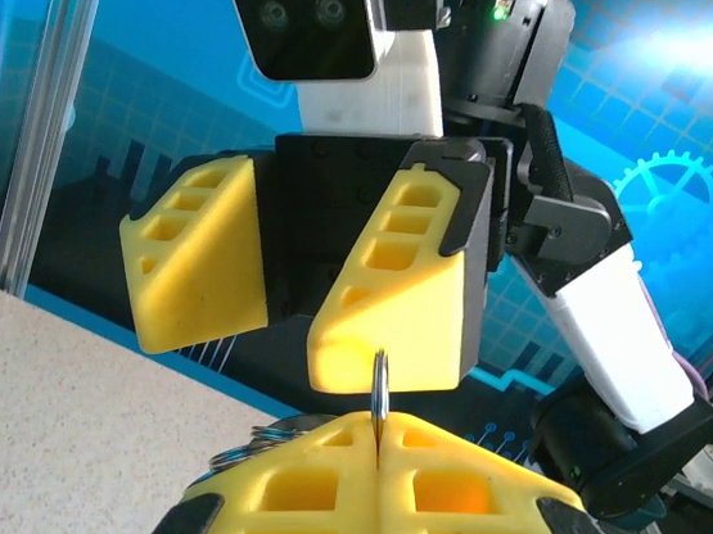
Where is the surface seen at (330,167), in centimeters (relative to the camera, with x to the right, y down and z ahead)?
(-0.9, -3.3, 16.8)

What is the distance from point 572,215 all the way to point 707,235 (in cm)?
57.4

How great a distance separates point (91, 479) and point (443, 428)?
52.1 cm

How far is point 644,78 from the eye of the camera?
0.598 meters

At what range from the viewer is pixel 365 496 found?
6.4 centimetres

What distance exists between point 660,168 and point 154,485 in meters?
0.760

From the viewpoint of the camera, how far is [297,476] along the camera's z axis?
2.83 inches

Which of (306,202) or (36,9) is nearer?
(306,202)

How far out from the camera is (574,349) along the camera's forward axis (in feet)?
1.046

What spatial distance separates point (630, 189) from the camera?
0.653 m

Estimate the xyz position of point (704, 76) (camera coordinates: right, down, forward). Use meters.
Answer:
(0.426, -0.233, 0.588)

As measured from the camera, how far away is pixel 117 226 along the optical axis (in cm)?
76.7

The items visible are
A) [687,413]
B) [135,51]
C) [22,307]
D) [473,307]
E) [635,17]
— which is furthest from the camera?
[22,307]

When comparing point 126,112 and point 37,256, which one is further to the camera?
point 37,256

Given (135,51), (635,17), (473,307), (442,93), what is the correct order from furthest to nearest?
(135,51) → (635,17) → (442,93) → (473,307)

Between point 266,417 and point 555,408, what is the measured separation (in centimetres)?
50.4

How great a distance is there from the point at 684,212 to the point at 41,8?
86.4 cm

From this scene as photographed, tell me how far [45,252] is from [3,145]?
0.189 meters

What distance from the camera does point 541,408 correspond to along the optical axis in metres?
0.441

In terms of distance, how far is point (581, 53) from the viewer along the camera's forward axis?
1.951ft

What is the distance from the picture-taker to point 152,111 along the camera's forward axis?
689 millimetres

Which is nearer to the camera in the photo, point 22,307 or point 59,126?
point 59,126

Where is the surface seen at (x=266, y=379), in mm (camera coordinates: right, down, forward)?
(-150, 188, 844)
